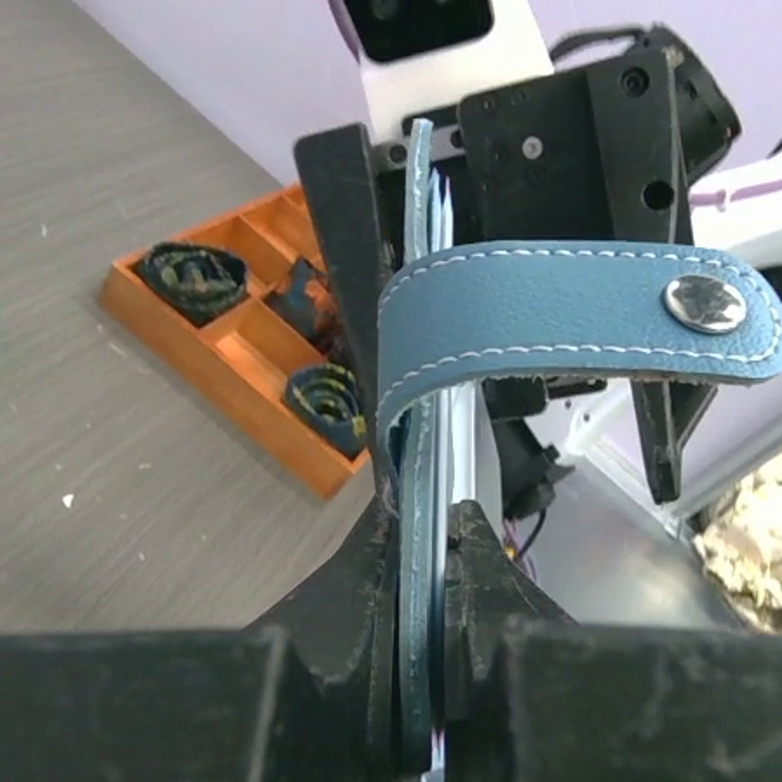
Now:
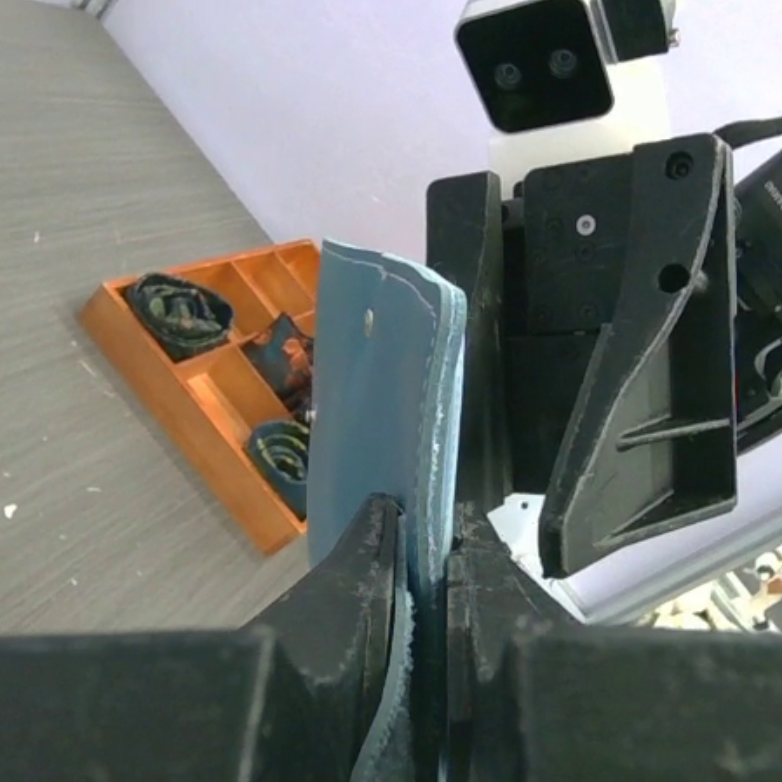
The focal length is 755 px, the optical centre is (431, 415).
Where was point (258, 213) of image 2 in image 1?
[262, 159]
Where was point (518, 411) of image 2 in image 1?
hidden
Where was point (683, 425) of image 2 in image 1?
moved
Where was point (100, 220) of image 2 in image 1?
[103, 199]
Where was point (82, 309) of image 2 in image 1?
[101, 292]
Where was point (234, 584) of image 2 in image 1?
[298, 532]
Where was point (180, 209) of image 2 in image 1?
[182, 172]
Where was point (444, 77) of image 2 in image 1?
out of view
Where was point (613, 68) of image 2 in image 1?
out of view
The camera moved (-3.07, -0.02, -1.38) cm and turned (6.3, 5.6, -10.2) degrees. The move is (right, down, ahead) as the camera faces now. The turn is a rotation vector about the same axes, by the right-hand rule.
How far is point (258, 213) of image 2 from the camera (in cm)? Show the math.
In image 1: (262, 159)
Lens distortion: small
With the camera's turn undone = (262, 159) rotated by (-6.3, -5.6, 10.2) degrees = (231, 212)
Disparity in x = 231 - 258 = -27 px
Pixels from centre = 231 - 431 = -200 px
Depth = (focal length · move right - pixels from centre · move ahead) / disparity = (755 · (-3.07) - (-200) · (-1.38)) / (-27) = (-2317.85 - 276) / (-27) = -2593.85 / (-27) = 96.1 cm
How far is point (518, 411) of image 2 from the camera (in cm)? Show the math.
In image 1: hidden, so can't triangulate
Depth ≈ 23.5 cm
